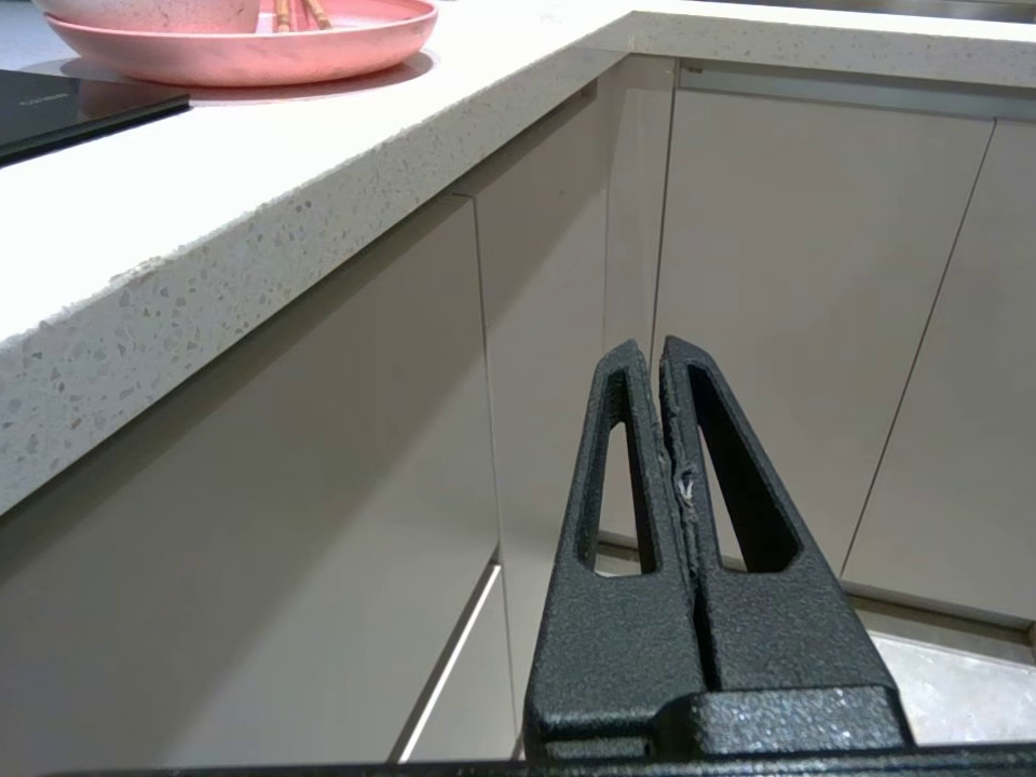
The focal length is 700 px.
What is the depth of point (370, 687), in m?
0.41
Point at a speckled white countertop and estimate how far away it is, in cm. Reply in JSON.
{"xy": [124, 271], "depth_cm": 18.2}
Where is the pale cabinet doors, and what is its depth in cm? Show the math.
Location: (805, 323)
Edge pixels: (659, 260), (919, 348)
Span in pixels = √((919 - 659)² + (348 - 260)²) = 274 px
Actual span ≈ 31.7 cm
Distance from the camera = focal length · actual span / span in pixels = 700 · 31.7 / 274 = 81.0 cm
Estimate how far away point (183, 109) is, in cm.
30.9
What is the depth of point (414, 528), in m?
0.44
